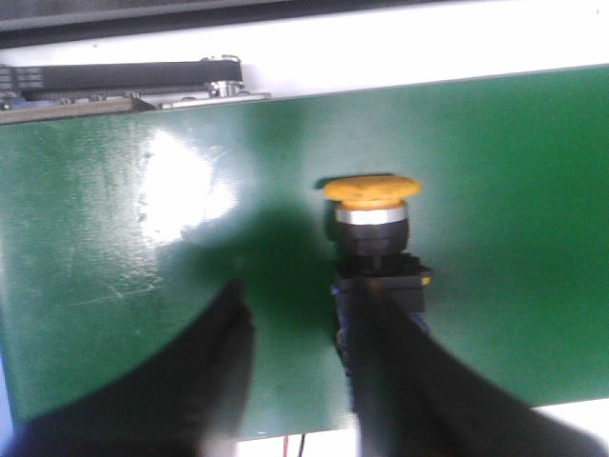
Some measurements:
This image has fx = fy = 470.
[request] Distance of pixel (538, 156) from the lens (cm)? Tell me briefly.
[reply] Somewhere near 20.4 cm.
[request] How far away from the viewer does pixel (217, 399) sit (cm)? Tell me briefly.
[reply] Estimated at 8.3 cm.
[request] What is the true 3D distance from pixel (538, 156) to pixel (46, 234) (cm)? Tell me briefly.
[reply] About 21.5 cm apart.
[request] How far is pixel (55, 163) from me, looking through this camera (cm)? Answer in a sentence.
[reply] Its depth is about 20.0 cm.
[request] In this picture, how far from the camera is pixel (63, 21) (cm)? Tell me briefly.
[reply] Looks like 21.3 cm.
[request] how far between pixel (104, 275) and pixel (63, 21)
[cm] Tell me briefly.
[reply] Around 11.6 cm.
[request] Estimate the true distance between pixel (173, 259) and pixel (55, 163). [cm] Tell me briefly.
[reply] Approximately 6.4 cm.
